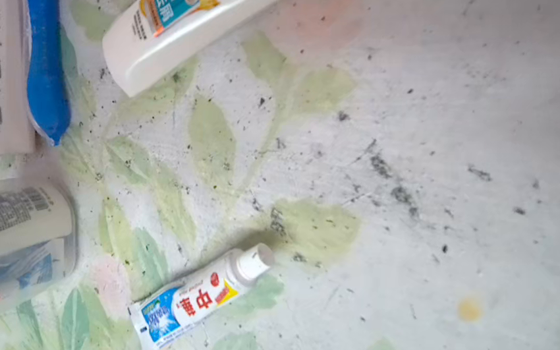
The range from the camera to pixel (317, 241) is 209 millimeters.
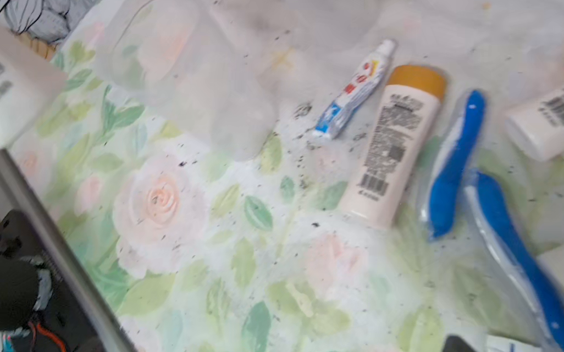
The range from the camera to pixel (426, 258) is 267 millimeters.
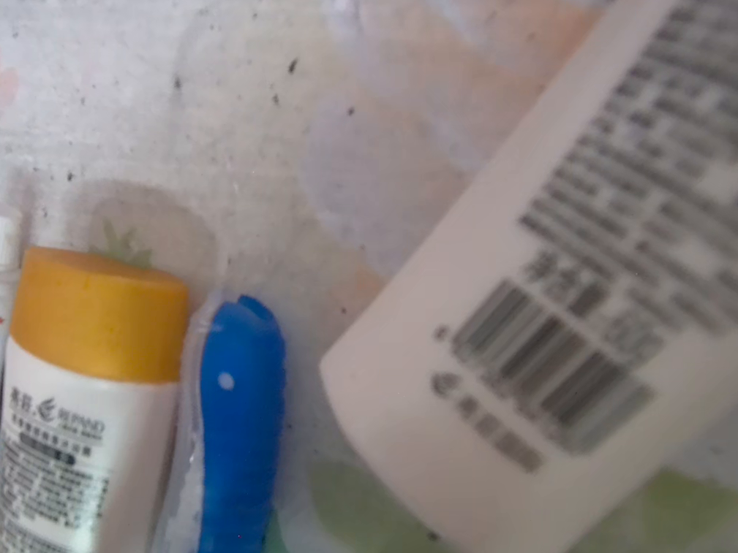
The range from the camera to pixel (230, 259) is 100 millimeters.
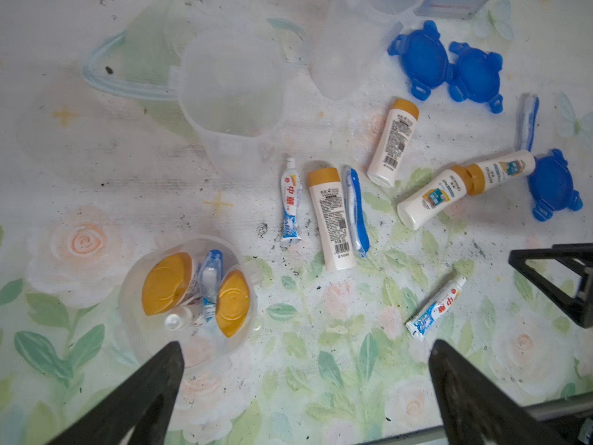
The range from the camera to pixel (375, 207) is 337 millimeters.
